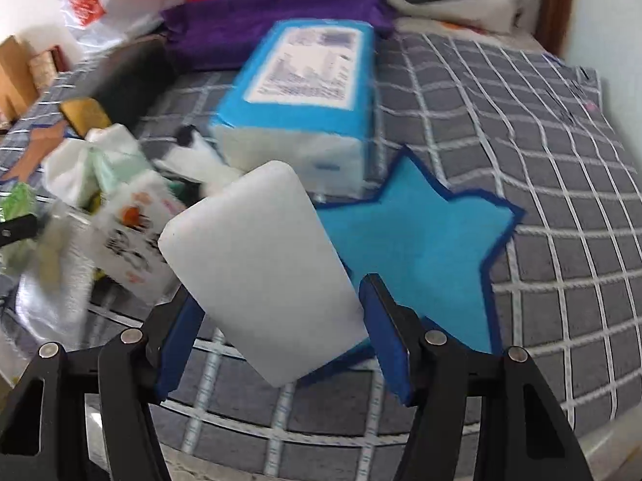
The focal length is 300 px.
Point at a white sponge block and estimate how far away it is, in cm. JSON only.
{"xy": [252, 251], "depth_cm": 9.2}
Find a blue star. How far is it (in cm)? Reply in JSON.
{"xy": [432, 242], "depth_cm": 15.9}
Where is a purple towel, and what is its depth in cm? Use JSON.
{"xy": [214, 34], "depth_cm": 37.7}
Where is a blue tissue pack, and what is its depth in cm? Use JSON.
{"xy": [297, 104], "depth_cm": 16.6}
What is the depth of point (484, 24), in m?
0.330
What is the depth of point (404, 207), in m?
0.178
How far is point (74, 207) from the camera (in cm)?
16.9
